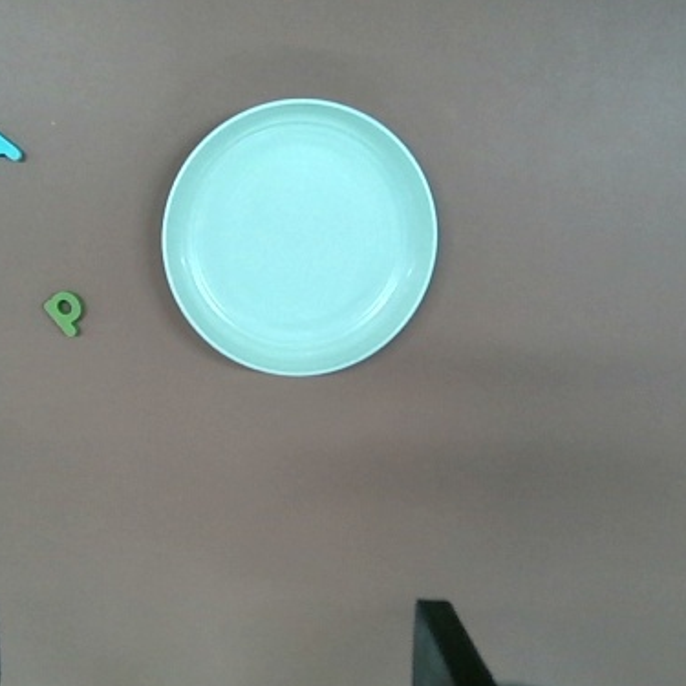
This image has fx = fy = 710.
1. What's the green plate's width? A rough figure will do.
20 cm
